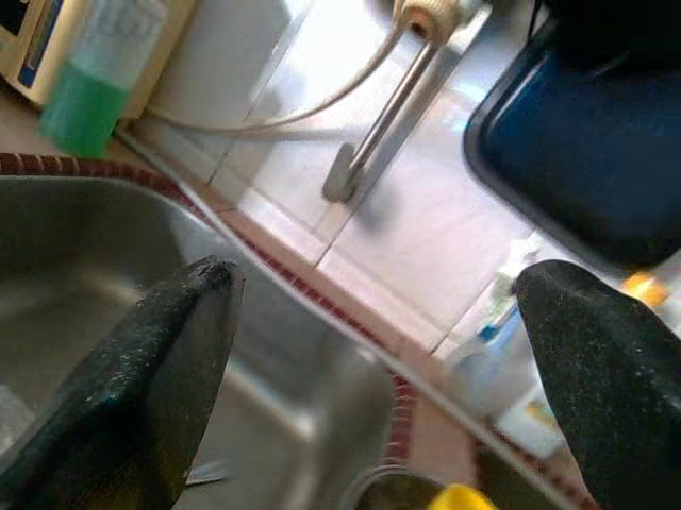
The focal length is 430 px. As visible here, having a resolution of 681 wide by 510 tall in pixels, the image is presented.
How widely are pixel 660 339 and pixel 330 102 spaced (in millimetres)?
449

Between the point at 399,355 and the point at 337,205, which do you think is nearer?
the point at 399,355

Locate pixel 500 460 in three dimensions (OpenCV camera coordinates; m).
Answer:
(0.161, 0.212, 0.428)

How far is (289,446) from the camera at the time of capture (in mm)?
470

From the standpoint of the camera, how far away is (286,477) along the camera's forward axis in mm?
436

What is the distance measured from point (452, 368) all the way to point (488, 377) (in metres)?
0.036

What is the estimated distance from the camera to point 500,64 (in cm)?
47.8

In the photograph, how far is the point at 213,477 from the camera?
0.397 meters

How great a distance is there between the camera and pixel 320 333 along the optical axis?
0.478m

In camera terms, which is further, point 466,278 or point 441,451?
point 466,278

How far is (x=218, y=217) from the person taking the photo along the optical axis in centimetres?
50.1

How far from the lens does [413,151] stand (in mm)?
514

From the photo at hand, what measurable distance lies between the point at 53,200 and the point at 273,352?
0.271m

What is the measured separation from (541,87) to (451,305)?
263 millimetres

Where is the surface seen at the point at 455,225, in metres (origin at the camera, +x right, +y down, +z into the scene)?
(0.139, -0.028, 0.516)

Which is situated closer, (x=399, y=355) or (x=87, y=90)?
(x=87, y=90)

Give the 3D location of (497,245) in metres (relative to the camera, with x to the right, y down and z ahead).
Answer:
(0.187, -0.003, 0.509)

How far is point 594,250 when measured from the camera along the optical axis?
0.463 metres

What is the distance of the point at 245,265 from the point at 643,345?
451 mm

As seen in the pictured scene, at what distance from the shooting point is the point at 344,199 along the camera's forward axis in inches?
21.25

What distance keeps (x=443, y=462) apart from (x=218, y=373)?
1.073 ft

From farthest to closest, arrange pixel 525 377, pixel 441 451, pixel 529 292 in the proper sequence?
1. pixel 525 377
2. pixel 441 451
3. pixel 529 292

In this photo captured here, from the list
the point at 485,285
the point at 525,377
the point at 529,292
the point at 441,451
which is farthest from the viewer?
the point at 485,285
